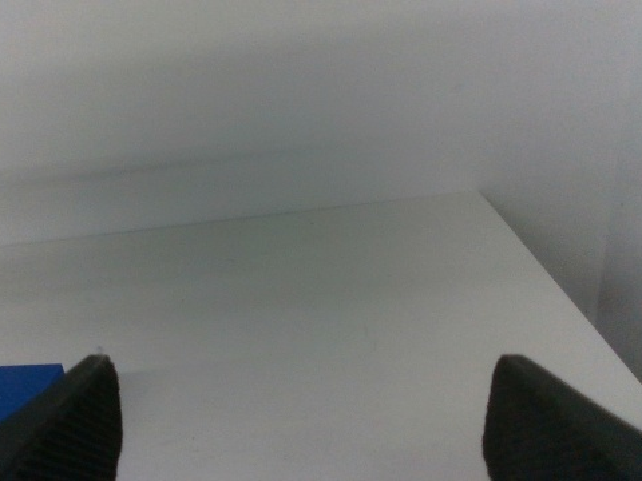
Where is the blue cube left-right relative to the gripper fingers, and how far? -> Left: 15.9 centimeters.
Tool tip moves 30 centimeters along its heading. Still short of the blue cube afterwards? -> No.
